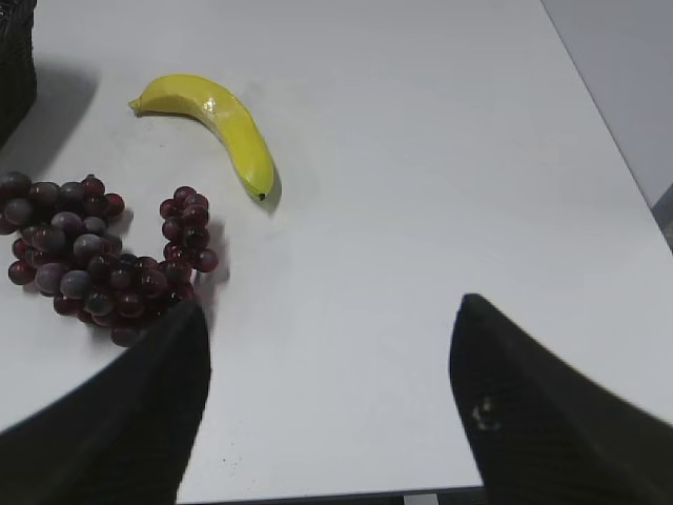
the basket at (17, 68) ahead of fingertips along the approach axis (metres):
0.35
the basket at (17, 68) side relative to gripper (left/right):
left
